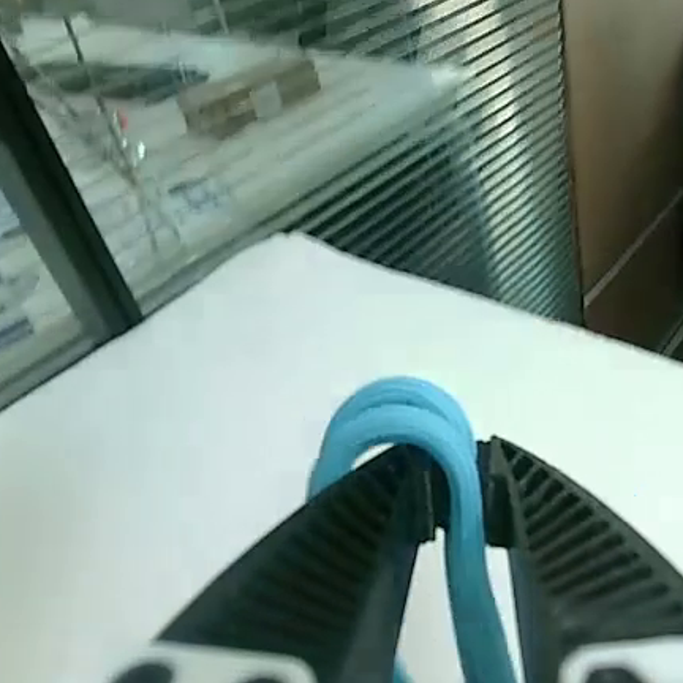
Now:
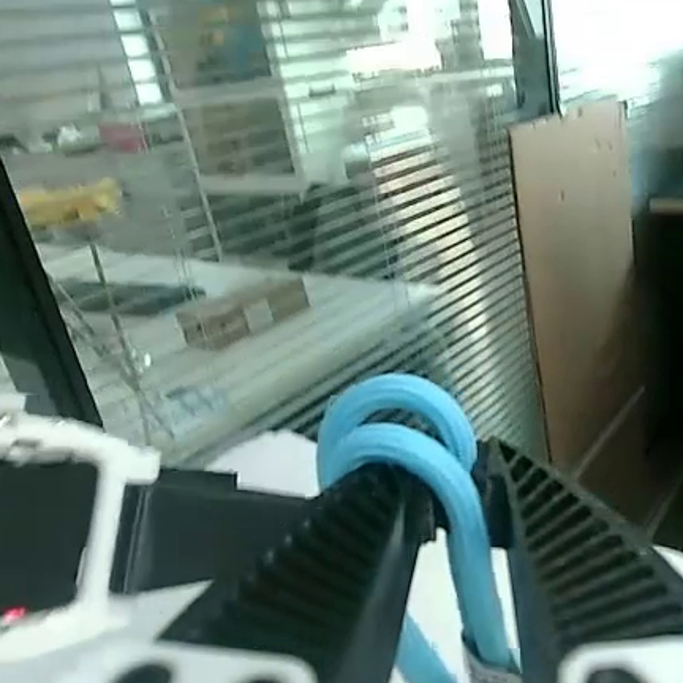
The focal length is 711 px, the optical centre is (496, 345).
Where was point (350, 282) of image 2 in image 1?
[366, 62]
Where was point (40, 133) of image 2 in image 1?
out of view
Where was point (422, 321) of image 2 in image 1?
[447, 111]
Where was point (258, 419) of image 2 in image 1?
[270, 218]
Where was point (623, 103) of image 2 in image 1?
out of view
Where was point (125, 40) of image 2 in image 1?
out of view
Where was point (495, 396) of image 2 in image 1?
[524, 197]
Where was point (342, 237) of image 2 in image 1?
[357, 4]
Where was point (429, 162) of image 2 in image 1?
out of view
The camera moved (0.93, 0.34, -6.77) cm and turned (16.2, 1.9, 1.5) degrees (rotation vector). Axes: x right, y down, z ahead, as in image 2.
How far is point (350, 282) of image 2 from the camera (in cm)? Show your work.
In image 1: (366, 62)
Lens distortion: small
Without the rotation = (366, 62) rotated by (-16.2, -1.9, -1.5) degrees = (346, 279)
Shift in x = 346 - 350 = -4 px, too small to triangulate
Depth by eye ≈ 97.8 cm
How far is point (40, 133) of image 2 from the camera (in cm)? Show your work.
In image 1: out of view, so can't triangulate
Depth by eye ≈ 63.8 cm
